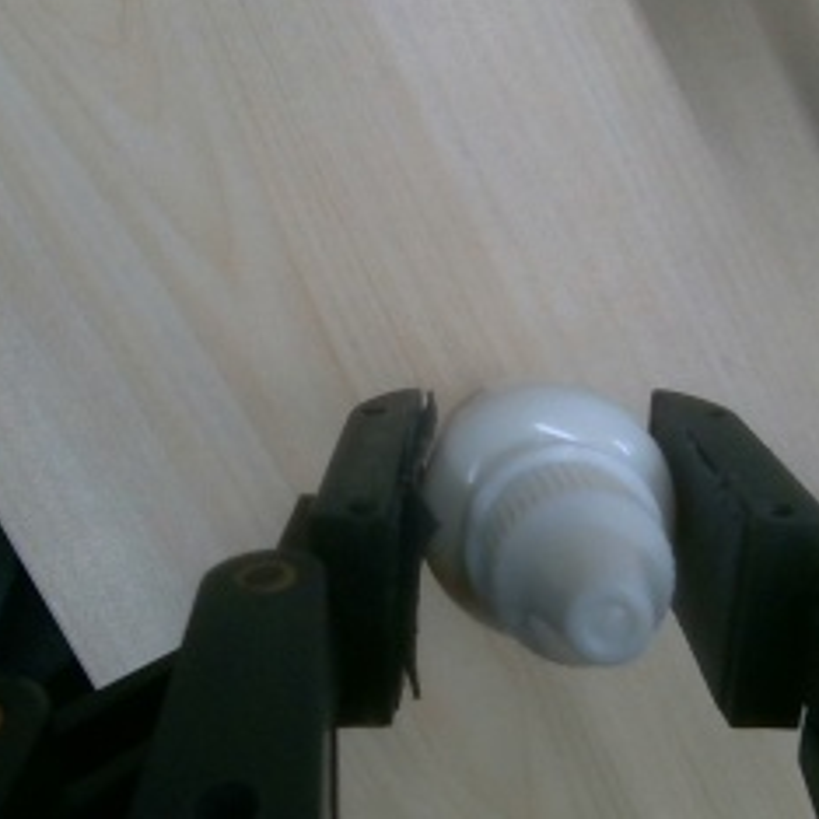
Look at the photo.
### Would you mind estimating how wide the glossy white cap at column 551, row 519 is?
0.027 meters

### please estimate depth for the glossy white cap at column 551, row 519
0.075 meters

